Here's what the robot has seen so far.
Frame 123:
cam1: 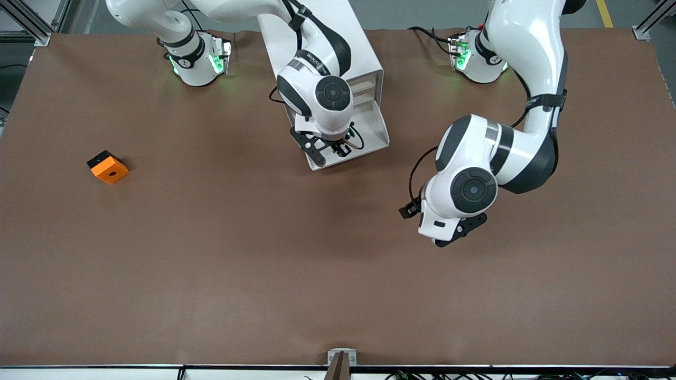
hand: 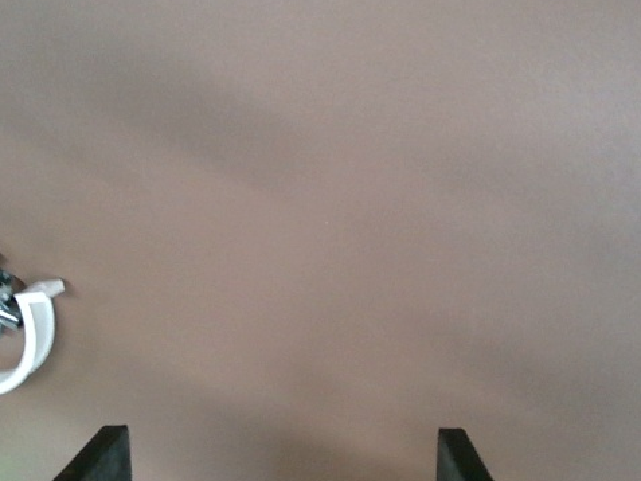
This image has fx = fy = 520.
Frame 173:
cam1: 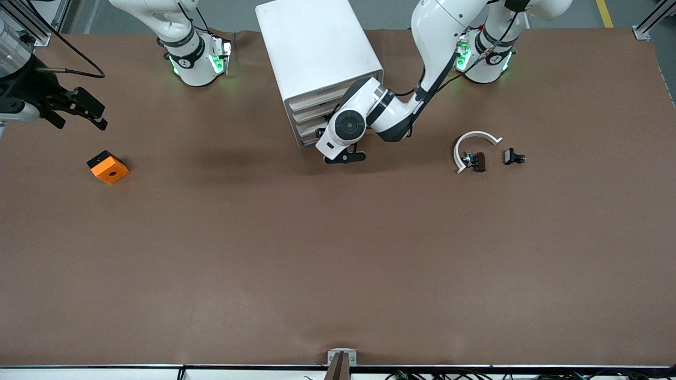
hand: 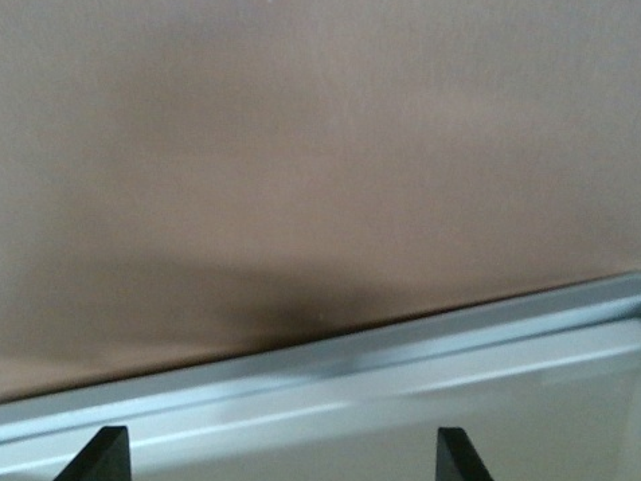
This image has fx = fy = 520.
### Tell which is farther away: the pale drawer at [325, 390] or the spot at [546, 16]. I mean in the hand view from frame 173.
pale drawer at [325, 390]

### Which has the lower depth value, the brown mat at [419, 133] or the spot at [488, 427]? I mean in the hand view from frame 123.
brown mat at [419, 133]

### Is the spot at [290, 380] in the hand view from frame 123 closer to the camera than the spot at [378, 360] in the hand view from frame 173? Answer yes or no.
no

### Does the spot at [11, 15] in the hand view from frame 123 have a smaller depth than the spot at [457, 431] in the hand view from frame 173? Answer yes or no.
no

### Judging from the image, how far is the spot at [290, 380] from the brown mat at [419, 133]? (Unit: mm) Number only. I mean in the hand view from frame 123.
211

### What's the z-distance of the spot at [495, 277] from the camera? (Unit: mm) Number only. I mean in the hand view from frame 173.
181

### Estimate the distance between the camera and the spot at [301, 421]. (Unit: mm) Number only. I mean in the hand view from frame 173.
180

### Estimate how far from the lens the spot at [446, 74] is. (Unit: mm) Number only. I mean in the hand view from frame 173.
138

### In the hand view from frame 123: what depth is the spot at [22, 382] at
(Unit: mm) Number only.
448

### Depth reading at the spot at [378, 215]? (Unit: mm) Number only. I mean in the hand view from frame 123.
347

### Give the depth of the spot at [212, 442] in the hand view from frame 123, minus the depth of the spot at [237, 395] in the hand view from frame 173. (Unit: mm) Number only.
256

